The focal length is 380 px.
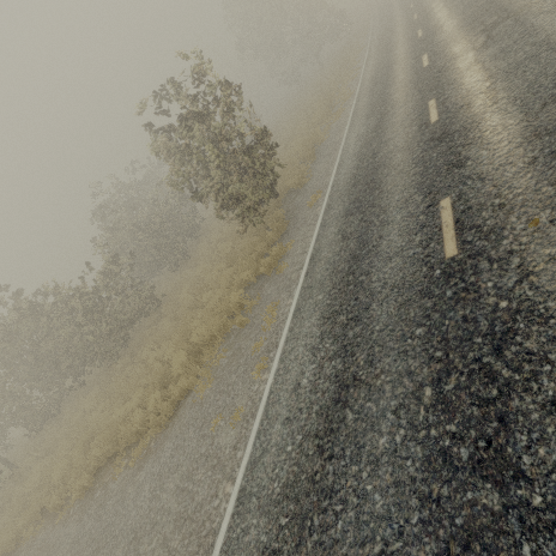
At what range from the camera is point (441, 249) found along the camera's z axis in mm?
5605

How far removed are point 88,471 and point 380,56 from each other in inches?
878

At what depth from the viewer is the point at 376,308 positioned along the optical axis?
19.3 feet

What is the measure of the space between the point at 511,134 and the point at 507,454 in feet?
16.9

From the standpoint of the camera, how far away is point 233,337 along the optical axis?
399 inches

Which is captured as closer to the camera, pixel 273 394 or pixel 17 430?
pixel 273 394

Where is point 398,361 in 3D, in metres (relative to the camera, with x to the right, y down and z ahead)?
(1.49, 1.01, 4.87)

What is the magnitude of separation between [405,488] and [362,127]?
12145mm

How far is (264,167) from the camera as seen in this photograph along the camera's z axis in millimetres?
11556

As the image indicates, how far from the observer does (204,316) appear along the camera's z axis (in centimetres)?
1287

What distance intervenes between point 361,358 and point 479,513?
7.84 ft

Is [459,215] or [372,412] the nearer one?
[372,412]

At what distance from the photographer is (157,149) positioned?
1257cm

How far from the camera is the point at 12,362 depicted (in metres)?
19.0

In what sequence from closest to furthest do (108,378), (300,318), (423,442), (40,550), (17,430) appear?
(423,442) → (300,318) → (40,550) → (108,378) → (17,430)

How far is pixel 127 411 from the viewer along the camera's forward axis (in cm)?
1184

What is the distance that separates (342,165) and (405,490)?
10.2 metres

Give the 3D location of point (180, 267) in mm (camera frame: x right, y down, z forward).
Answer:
(-5797, -693, 22636)

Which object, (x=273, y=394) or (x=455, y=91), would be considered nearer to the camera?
(x=273, y=394)

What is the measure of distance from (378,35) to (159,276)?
75.5ft

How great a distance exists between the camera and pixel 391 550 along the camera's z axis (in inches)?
140

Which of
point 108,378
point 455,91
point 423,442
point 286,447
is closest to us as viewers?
point 423,442
